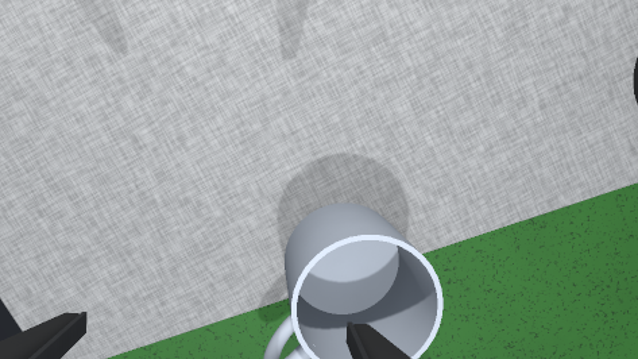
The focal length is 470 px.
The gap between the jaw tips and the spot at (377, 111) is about 21.6 cm.
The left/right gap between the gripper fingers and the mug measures 7.4 cm right.
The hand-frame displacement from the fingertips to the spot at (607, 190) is 25.4 cm right, 2.3 cm up and 19.1 cm forward.
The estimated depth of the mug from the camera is 33.4 cm.
